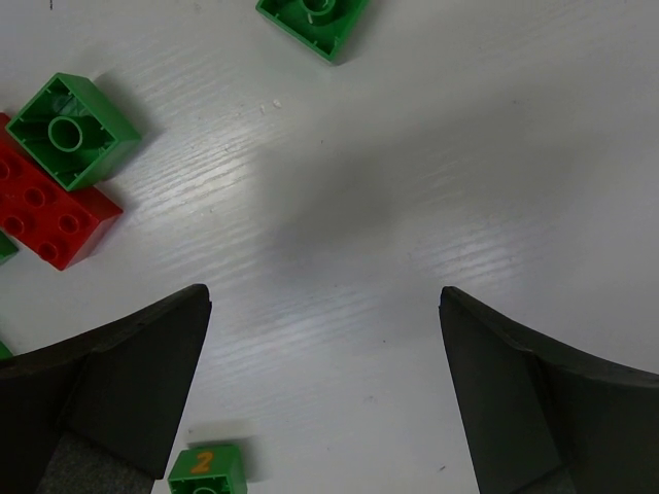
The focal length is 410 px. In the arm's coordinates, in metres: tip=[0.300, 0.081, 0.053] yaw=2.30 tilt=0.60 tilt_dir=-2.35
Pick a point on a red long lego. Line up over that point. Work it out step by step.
Red long lego: pixel (60, 223)
Going straight down, the gripper lands at: (330, 260)
Offset right in the picture ≈ -0.108 m
Offset up in the picture ≈ 0.022 m
Picture right, in the arm's axes = (cos(yaw), sin(yaw)) = (cos(2.30), sin(2.30)) = (-0.666, 0.746)
Picture up, in the arm's axes = (-sin(yaw), cos(yaw)) = (-0.746, -0.666)
Move = offset right × picture right + offset up × picture up = -0.108 × (-0.666, 0.746) + 0.022 × (-0.746, -0.666) = (0.056, -0.095) m
Target = tip + move = (0.300, 0.081) + (0.056, -0.095) = (0.356, -0.014) m
Distance to move = √(0.056² + (-0.095)²) = 0.110 m
Lined up to begin with (within 0.02 m)? 0.110 ≥ 0.02, so no
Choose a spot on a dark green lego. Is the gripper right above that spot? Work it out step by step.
Dark green lego: pixel (204, 470)
Going straight down, the gripper lands at: (330, 260)
Offset right in the picture ≈ -0.062 m
Offset up in the picture ≈ -0.105 m
Picture right, in the arm's axes = (cos(yaw), sin(yaw)) = (cos(2.30), sin(2.30)) = (-0.666, 0.746)
Picture up, in the arm's axes = (-sin(yaw), cos(yaw)) = (-0.746, -0.666)
Move = offset right × picture right + offset up × picture up = -0.062 × (-0.666, 0.746) + (-0.105) × (-0.746, -0.666) = (0.120, 0.024) m
Target = tip + move = (0.300, 0.081) + (0.120, 0.024) = (0.420, 0.105) m
Distance to move = √(0.120² + 0.024²) = 0.122 m
Lined up (within 0.02 m)? 0.122 ≥ 0.02, so no
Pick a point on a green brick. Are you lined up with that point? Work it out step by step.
Green brick: pixel (69, 128)
Going straight down, the gripper lands at: (330, 260)
Offset right in the picture ≈ -0.101 m
Offset up in the picture ≈ 0.059 m
Picture right, in the arm's axes = (cos(yaw), sin(yaw)) = (cos(2.30), sin(2.30)) = (-0.666, 0.746)
Picture up, in the arm's axes = (-sin(yaw), cos(yaw)) = (-0.746, -0.666)
Move = offset right × picture right + offset up × picture up = -0.101 × (-0.666, 0.746) + 0.059 × (-0.746, -0.666) = (0.023, -0.115) m
Target = tip + move = (0.300, 0.081) + (0.023, -0.115) = (0.323, -0.034) m
Distance to move = √(0.023² + (-0.115)²) = 0.117 m
Lined up (within 0.02 m)? 0.117 ≥ 0.02, so no
